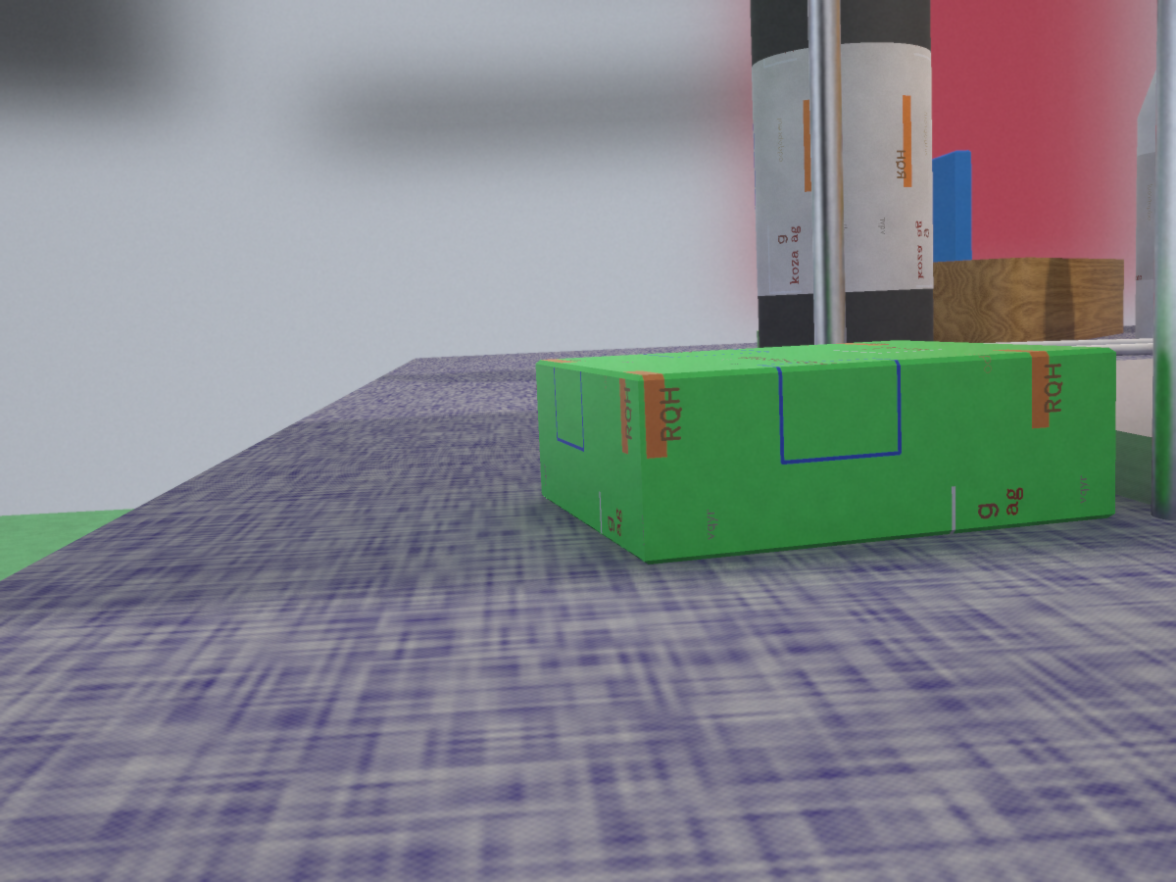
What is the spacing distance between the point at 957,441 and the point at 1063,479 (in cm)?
2.1

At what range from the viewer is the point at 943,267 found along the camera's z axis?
0.741 meters

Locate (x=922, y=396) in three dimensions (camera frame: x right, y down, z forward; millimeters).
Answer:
(52, -7, 184)

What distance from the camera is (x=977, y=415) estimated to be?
187 mm

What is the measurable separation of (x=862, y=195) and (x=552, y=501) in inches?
14.79

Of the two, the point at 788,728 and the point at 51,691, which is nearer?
the point at 788,728

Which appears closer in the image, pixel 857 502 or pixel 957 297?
pixel 857 502

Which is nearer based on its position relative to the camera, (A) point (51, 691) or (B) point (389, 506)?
(A) point (51, 691)

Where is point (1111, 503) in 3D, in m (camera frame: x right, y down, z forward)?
(0.087, 0.010, 0.195)

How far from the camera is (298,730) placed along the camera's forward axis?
112 millimetres

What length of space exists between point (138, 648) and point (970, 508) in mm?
125

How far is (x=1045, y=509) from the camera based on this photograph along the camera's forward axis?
192 millimetres

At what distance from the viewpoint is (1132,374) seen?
13.61 inches

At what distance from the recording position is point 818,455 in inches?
7.12

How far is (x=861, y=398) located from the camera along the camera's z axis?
0.596ft

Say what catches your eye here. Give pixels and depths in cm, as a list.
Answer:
- box (826,443): 18.1 cm

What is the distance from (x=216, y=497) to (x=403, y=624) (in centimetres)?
12.9

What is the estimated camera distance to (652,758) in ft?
0.333
